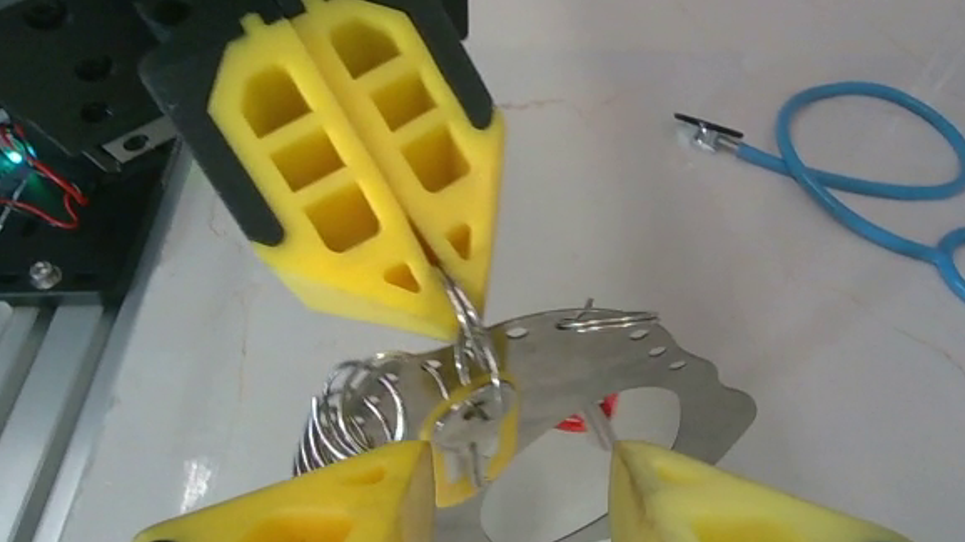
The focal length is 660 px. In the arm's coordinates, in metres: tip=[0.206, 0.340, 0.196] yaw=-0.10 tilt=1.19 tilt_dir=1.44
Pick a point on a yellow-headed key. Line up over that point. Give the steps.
Yellow-headed key: pixel (473, 434)
Going straight down, the gripper lands: below the picture
Error right in the picture ≈ -0.007 m
Error up in the picture ≈ 0.019 m
Picture right, in the arm's axes = (cos(yaw), sin(yaw)) = (cos(-0.10), sin(-0.10)) = (0.995, -0.100)
Picture up, in the arm's axes = (-sin(yaw), cos(yaw)) = (0.100, 0.995)
Move = error right × picture right + error up × picture up = -0.007 × (0.995, -0.100) + 0.019 × (0.100, 0.995) = (-0.005, 0.020) m
New position = tip + move = (0.206, 0.340) + (-0.005, 0.020) = (0.201, 0.360) m
Length of the move = √((-0.005)² + 0.020²) = 0.021 m
Lined up before the move (within 0.02 m)? 0.021 ≥ 0.02, so no
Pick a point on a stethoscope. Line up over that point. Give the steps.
Stethoscope: pixel (884, 182)
Going straight down, the gripper lands: below the picture
Error right in the picture ≈ 0.250 m
Error up in the picture ≈ 0.272 m
Picture right, in the arm's axes = (cos(yaw), sin(yaw)) = (cos(-0.10), sin(-0.10)) = (0.995, -0.100)
Picture up, in the arm's axes = (-sin(yaw), cos(yaw)) = (0.100, 0.995)
Move = error right × picture right + error up × picture up = 0.250 × (0.995, -0.100) + 0.272 × (0.100, 0.995) = (0.276, 0.246) m
New position = tip + move = (0.206, 0.340) + (0.276, 0.246) = (0.482, 0.586) m
Length of the move = √(0.276² + 0.246²) = 0.370 m
Lined up before the move (within 0.02 m)? 0.370 ≥ 0.02, so no
